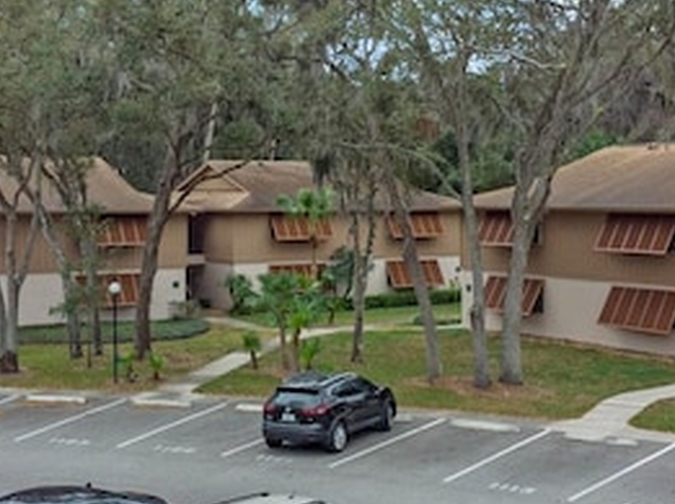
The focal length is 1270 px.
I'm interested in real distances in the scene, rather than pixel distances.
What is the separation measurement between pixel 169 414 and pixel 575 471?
11085 millimetres

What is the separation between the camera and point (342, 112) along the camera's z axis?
1278 inches

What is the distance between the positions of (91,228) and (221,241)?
1877 centimetres

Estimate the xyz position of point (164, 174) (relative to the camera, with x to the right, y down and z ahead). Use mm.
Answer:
(-5163, -2329, 38002)

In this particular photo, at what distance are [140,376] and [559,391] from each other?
11.9 metres

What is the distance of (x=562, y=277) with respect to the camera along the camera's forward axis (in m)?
44.8

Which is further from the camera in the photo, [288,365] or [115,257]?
[115,257]

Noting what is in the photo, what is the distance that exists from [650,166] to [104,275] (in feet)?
68.8

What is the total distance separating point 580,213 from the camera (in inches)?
1733

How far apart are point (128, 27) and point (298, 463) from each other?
13.0m

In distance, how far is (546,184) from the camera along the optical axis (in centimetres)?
3463

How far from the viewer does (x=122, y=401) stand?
3324cm

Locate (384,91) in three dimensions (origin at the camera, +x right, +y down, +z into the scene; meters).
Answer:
(1.19, -4.10, 32.31)

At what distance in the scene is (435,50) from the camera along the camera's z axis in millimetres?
31184

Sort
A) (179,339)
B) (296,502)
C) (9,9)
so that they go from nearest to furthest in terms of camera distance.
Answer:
(296,502)
(9,9)
(179,339)

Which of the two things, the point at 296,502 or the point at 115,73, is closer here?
the point at 296,502

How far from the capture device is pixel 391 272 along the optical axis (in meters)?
62.4

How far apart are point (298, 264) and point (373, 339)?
14.8 metres

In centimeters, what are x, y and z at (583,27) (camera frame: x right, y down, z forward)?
(599, -549, 3076)

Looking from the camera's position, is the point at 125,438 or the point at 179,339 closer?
the point at 125,438

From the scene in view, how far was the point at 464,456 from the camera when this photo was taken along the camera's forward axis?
2599cm

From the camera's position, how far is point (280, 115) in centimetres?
3316

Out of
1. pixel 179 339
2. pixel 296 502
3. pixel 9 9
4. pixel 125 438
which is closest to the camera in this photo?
pixel 296 502
